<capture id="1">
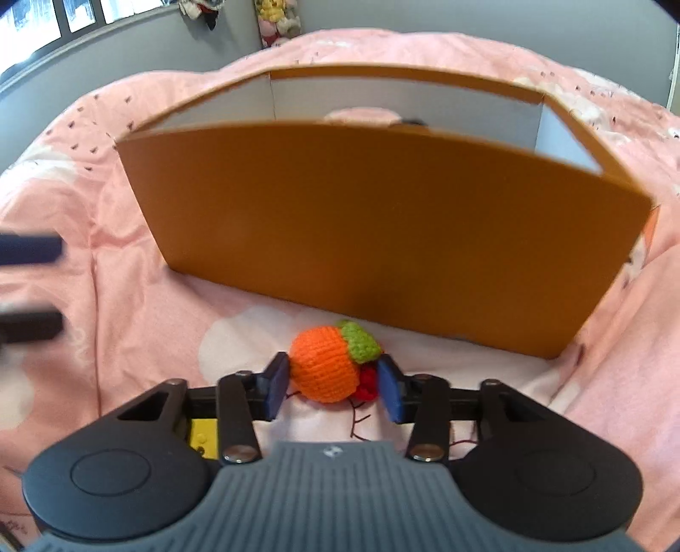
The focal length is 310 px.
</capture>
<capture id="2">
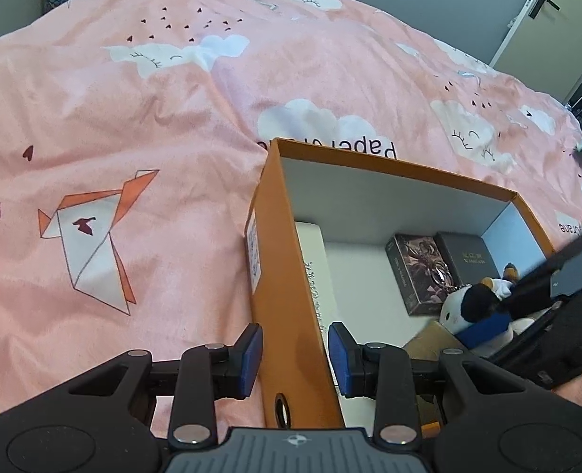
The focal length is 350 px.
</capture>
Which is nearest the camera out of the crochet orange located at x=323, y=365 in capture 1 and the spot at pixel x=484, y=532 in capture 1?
That's the spot at pixel x=484, y=532 in capture 1.

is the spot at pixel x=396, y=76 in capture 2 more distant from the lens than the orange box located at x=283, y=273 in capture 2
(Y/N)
Y

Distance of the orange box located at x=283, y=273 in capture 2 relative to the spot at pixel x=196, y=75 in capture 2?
Best guess: 31cm.

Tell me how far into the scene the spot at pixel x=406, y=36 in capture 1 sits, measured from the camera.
Roughly 43cm from the viewpoint.

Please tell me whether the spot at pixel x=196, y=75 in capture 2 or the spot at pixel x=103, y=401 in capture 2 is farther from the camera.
That's the spot at pixel x=196, y=75 in capture 2.

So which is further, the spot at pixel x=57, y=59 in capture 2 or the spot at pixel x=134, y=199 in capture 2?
The spot at pixel x=57, y=59 in capture 2 is the more distant one.

